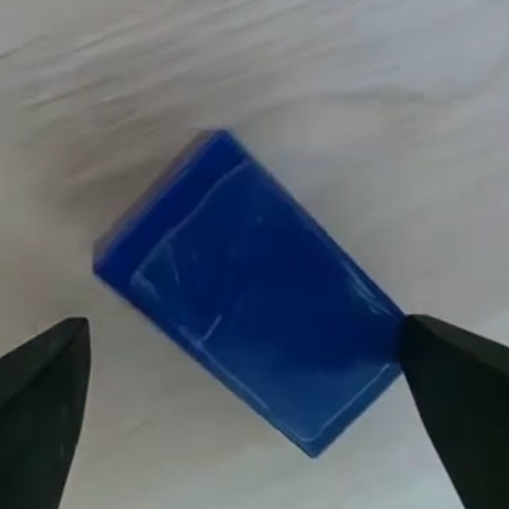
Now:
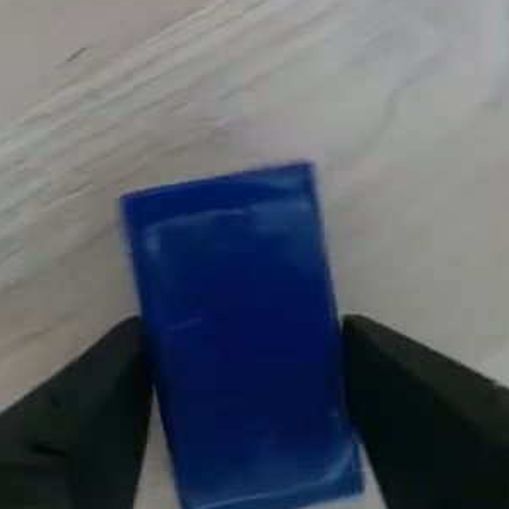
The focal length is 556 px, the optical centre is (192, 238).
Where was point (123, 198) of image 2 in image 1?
moved
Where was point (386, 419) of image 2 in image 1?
on the gripper
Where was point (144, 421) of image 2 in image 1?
on the gripper
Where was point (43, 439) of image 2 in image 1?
on the gripper
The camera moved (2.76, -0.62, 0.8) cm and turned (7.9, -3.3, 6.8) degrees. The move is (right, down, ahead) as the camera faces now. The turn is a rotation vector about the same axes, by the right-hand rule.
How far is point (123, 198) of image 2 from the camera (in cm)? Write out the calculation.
In image 1: it moved, so can't triangulate
Depth by eye ≈ 8.8 cm
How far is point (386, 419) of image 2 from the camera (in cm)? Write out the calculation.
In image 1: it moves with the camera, so can't triangulate
Depth by eye ≈ 8.6 cm
